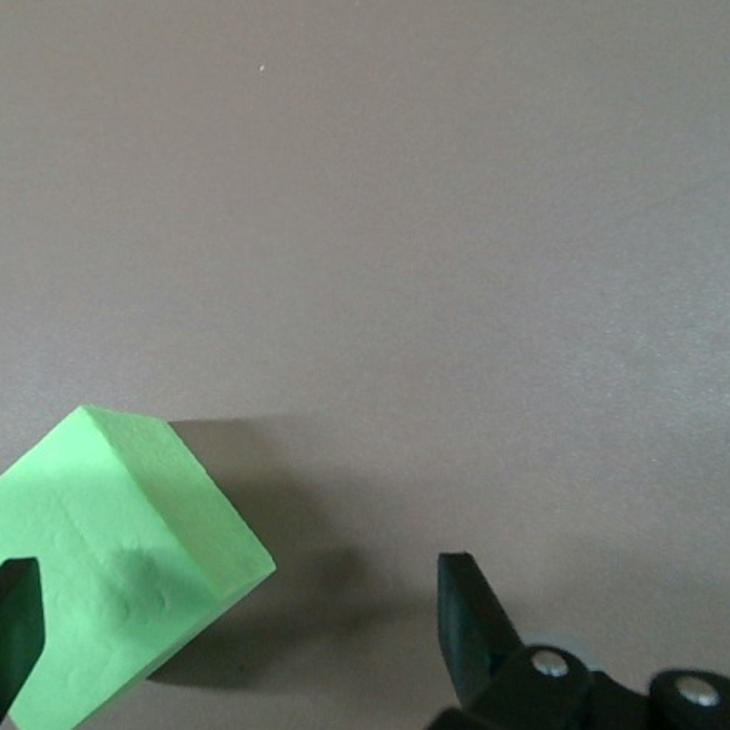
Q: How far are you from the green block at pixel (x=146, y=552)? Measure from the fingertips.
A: Looks like 0.023 metres.
